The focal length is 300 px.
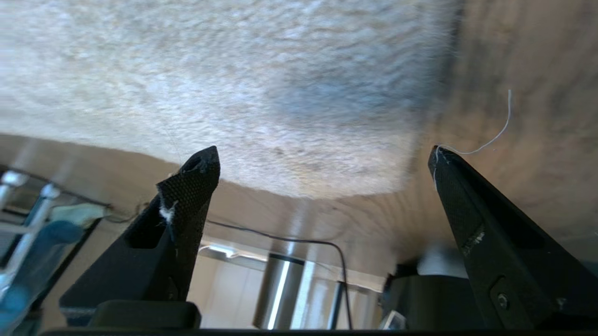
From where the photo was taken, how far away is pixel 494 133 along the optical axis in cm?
15.8

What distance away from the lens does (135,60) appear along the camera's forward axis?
145 millimetres

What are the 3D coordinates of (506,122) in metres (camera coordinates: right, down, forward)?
(0.101, -0.025, 0.147)

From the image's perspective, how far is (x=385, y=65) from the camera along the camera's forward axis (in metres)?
0.116

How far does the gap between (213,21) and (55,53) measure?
110mm

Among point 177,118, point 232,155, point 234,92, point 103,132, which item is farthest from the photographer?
point 103,132

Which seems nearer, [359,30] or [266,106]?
[359,30]

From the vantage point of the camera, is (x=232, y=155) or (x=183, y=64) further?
(x=232, y=155)

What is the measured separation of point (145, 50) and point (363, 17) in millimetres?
98

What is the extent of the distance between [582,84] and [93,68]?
22.6 cm

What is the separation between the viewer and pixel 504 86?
4.92 inches

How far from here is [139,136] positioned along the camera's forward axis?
0.826 feet

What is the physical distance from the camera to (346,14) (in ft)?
0.315

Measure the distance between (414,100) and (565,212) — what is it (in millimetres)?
189

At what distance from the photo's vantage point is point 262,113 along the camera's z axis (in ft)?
0.540

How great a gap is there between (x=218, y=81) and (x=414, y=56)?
0.287 feet

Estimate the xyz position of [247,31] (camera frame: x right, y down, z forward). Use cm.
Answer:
(-1.9, -5.2, 11.1)

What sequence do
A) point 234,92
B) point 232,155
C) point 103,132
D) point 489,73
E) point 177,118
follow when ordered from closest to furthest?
point 489,73
point 234,92
point 177,118
point 232,155
point 103,132

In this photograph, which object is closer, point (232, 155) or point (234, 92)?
point (234, 92)

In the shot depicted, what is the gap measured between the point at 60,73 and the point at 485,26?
0.221m

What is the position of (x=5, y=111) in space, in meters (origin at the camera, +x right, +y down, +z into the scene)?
(-0.291, -0.061, 0.296)

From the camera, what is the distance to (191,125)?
0.200 meters

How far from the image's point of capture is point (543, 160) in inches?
6.72
